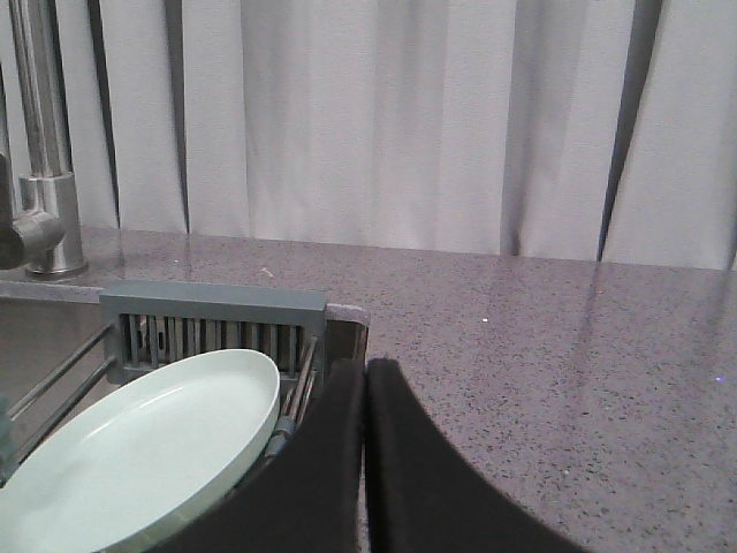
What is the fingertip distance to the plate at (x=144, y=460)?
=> roughly 12.3in
